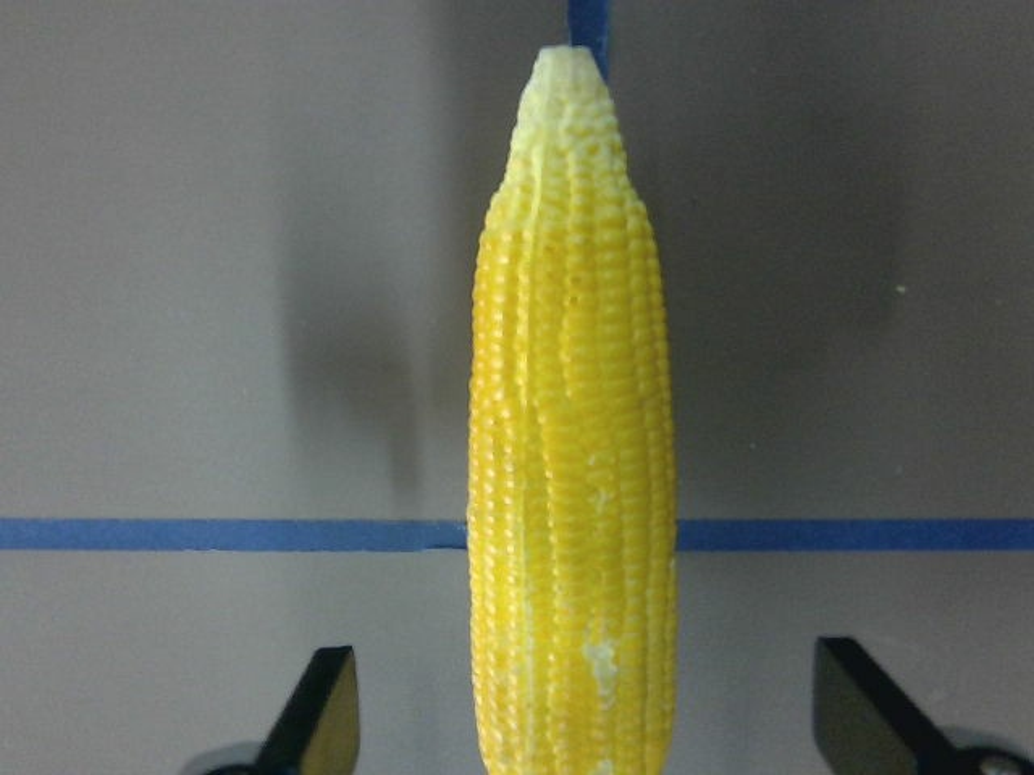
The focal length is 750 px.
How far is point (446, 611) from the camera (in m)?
0.223
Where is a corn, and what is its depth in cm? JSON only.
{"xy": [572, 467], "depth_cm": 15.8}
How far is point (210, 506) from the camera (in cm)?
21.5
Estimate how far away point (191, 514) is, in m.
0.215
